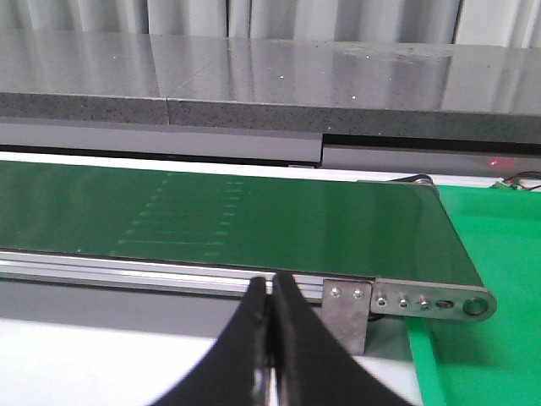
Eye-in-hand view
I want to know the distance between the gripper fingertips and the green tray seen at (491, 254). [m] Close to 0.386 m.
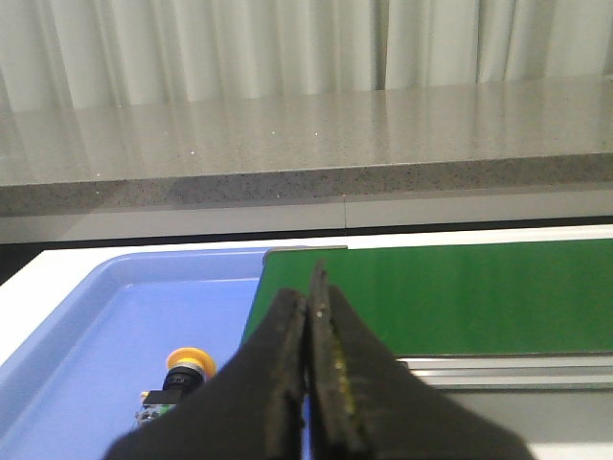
I want to know the distance between the gripper fingertips and the button seen at (182, 369). [m] Close to 0.266 m.
